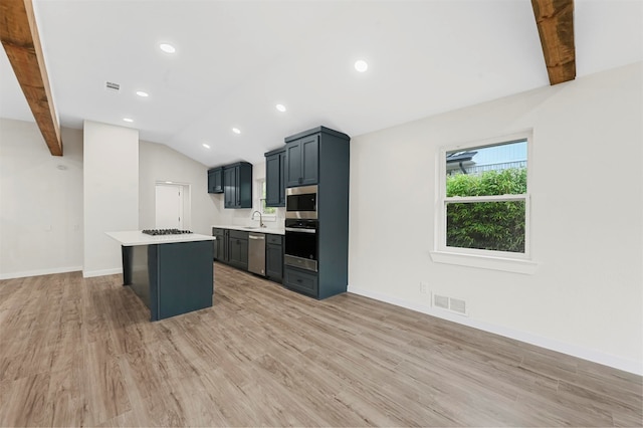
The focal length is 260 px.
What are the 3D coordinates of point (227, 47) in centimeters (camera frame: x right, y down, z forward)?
(-100, -177, 282)

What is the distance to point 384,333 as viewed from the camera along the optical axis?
108 inches

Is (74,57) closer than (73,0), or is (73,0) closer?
(73,0)

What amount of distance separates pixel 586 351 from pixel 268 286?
3.83m

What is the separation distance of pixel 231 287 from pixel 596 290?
4363 mm

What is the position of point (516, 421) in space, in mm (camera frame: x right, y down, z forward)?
(1179, 1252, 1598)

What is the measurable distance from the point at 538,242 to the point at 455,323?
47.4 inches

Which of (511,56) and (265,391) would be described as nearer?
(265,391)

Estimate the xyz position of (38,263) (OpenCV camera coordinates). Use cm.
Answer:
(-546, 96, 511)

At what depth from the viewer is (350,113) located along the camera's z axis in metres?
3.57

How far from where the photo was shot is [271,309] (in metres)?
3.37

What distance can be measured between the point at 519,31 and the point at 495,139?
1025 mm

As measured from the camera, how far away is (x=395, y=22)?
2.27 meters

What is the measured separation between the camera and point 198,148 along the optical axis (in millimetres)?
6371

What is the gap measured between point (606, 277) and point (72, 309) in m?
5.66

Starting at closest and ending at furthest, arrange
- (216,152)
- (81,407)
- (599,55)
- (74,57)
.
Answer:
(81,407), (599,55), (74,57), (216,152)

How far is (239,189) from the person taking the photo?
646 cm

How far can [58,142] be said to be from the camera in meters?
4.58

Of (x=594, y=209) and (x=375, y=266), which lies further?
(x=375, y=266)

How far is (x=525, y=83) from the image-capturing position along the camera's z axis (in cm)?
250

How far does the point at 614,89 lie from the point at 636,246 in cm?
128

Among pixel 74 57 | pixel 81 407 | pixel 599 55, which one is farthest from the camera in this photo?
pixel 74 57

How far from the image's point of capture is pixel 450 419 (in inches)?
63.6
